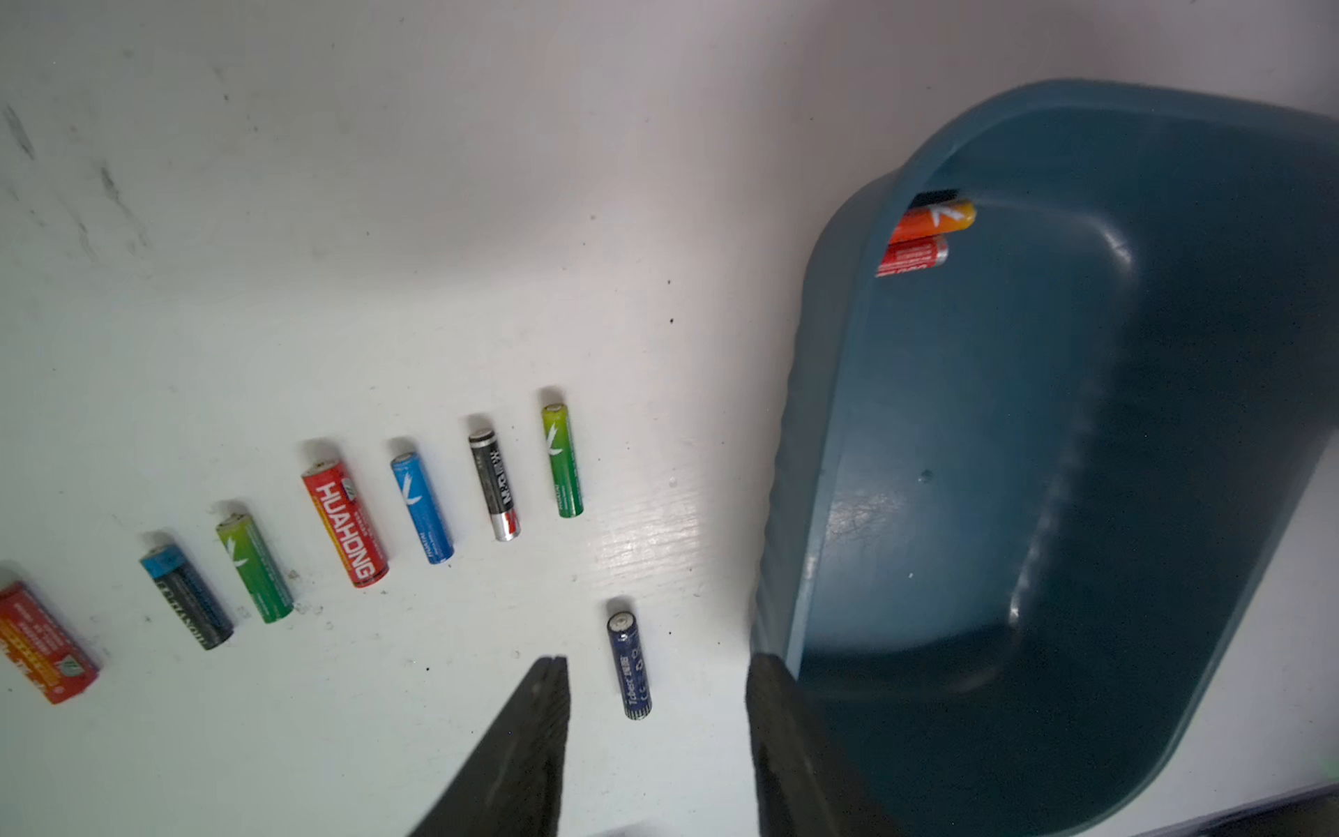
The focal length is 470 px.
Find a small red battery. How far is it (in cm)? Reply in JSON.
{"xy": [328, 480], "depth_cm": 17.4}
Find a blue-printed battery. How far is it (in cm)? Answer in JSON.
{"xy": [406, 466], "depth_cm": 17.8}
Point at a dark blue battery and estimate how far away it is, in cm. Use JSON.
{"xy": [630, 664], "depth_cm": 20.9}
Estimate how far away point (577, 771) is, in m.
0.24
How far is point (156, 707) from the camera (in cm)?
20.5
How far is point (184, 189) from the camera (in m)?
0.15
